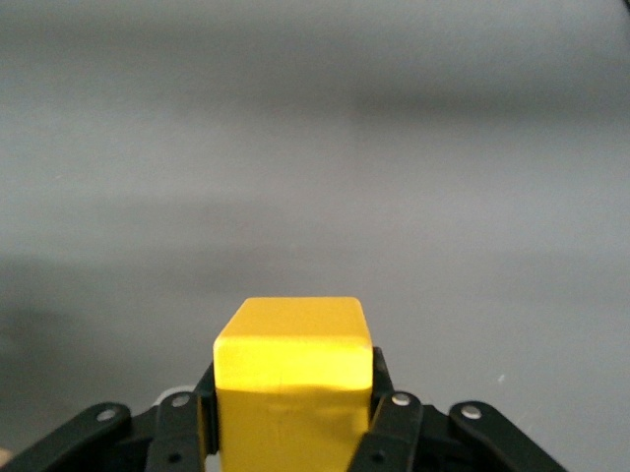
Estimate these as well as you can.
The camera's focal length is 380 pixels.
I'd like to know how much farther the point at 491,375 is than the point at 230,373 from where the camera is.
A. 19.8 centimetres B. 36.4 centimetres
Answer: B
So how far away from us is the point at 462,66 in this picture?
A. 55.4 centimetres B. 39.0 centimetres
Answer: B
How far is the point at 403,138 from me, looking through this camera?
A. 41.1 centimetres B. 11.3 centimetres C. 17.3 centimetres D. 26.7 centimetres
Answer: A
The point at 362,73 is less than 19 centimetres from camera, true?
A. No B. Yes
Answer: A
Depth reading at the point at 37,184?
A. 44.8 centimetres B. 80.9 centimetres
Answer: A
